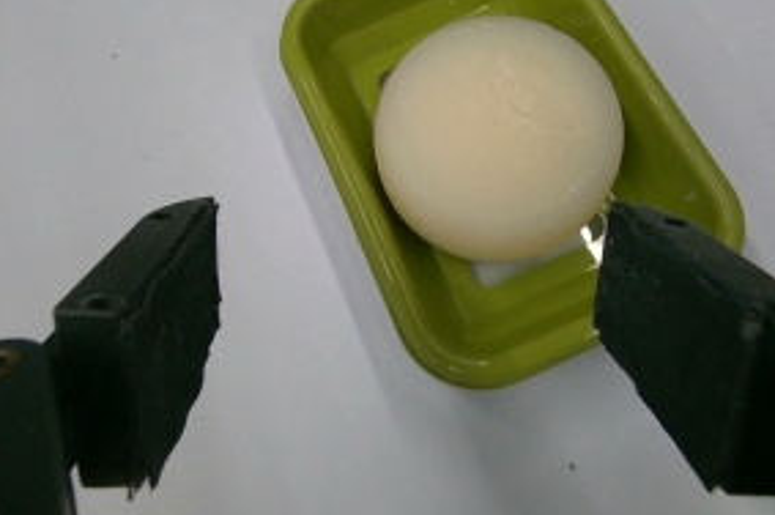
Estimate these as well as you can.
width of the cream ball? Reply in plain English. About 6.3cm across.
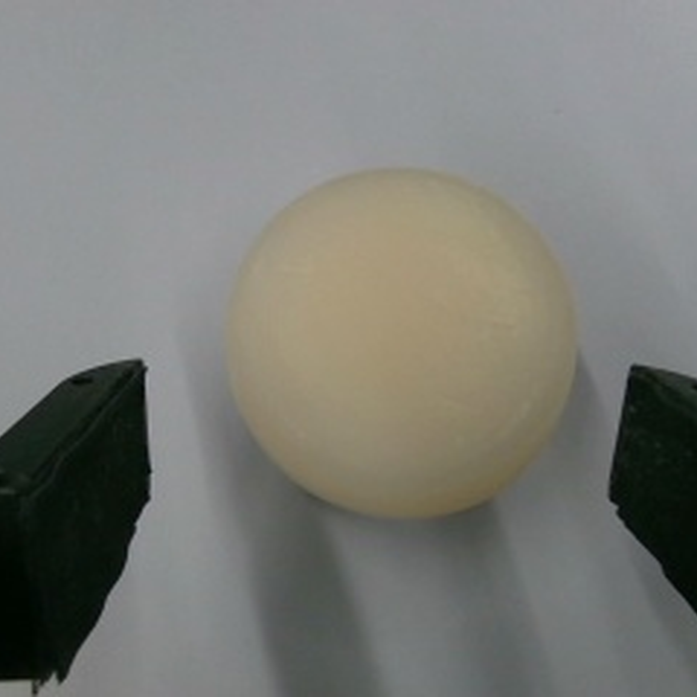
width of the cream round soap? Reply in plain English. About 6.2cm across.
